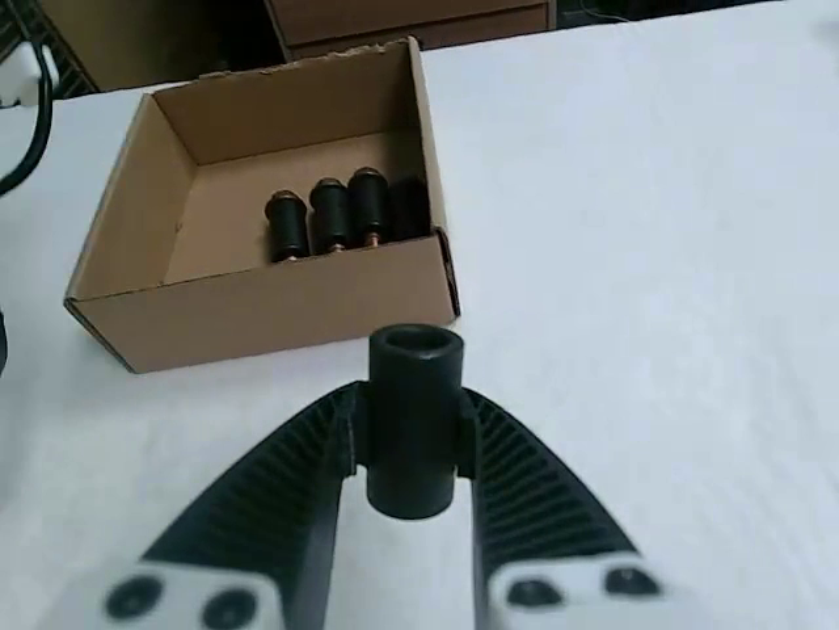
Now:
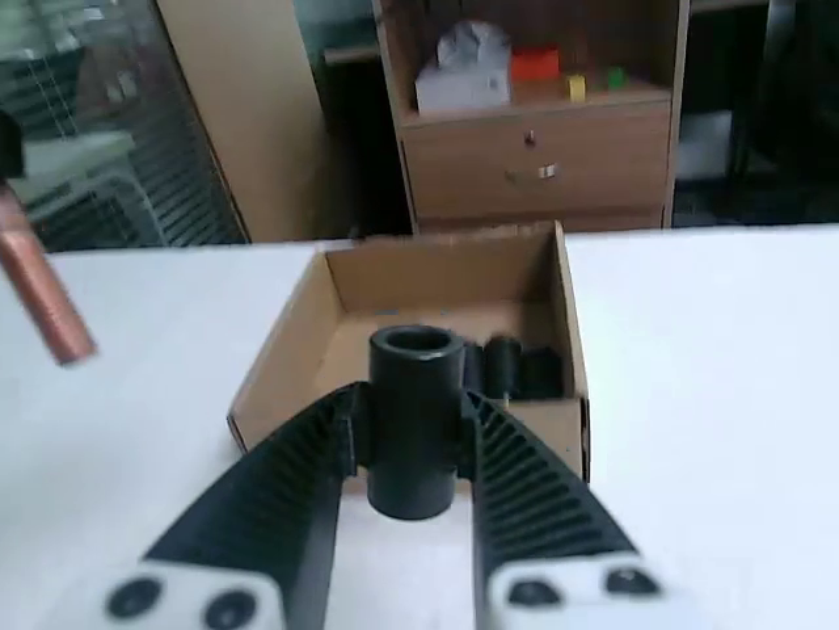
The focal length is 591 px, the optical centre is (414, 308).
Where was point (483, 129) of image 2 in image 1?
out of view
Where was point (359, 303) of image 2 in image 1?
[212, 153]
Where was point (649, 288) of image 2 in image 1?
[517, 100]
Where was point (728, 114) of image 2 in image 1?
out of view
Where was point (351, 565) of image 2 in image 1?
[233, 426]
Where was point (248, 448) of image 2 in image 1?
[98, 330]
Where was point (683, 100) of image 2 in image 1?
out of view
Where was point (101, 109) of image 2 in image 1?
out of view
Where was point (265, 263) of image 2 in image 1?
[97, 116]
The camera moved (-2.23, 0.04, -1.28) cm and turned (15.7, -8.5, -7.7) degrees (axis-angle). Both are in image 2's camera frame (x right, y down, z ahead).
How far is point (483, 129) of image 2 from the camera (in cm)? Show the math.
In image 1: out of view, so can't triangulate
Depth by eye ≈ 100.7 cm
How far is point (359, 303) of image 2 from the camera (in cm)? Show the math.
In image 1: (212, 153)
Lens distortion: small
Without the rotation = (212, 153) rotated by (-15.7, 8.5, 7.7) degrees = (322, 303)
Shift in x = 322 - 359 = -37 px
Pixels from centre = 322 - 414 = -92 px
Depth = (focal length × move right - pixels from centre × move ahead) / shift = (591 × (-2.23) - (-92) × (-1.28)) / (-37) = (-1317.93 - 117.76) / (-37) = -1435.69 / (-37) = 38.8 cm
